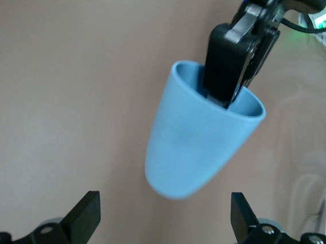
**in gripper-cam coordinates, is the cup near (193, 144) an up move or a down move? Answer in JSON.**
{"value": "up"}

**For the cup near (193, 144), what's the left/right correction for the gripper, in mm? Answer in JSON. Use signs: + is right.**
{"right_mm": 24}

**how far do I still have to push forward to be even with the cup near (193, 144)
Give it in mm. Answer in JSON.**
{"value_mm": 76}

